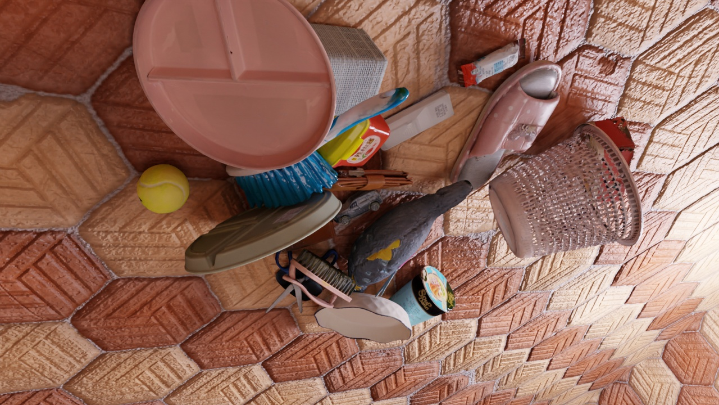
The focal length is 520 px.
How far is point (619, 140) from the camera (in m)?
0.930
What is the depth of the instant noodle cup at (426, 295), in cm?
112.6
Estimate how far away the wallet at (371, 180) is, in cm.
78.8
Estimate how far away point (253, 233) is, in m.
0.699
